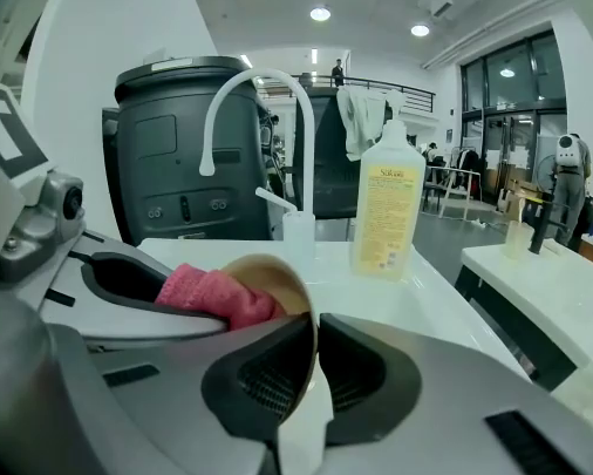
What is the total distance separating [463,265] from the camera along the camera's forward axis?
1.223 ft

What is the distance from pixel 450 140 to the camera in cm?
388.2

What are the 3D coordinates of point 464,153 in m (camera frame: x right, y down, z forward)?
(4.550, -2.274, 3.249)

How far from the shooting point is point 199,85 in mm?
425

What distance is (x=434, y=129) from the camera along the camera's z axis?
4180mm

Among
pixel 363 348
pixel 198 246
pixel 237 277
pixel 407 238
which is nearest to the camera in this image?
pixel 363 348

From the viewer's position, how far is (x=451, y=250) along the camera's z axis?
4.810 ft

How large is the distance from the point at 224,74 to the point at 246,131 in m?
0.209

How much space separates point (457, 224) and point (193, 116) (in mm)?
3078

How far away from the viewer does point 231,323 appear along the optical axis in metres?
0.116

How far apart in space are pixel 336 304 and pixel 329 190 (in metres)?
0.653

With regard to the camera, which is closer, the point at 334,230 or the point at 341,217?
the point at 341,217

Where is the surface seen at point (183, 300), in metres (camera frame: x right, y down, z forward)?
(-0.069, 0.039, 0.097)

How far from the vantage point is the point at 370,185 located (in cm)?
24.0

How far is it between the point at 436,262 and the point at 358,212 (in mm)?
1654

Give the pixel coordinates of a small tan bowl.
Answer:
[274, 273]

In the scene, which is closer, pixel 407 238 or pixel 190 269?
pixel 190 269

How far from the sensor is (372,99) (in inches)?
21.31
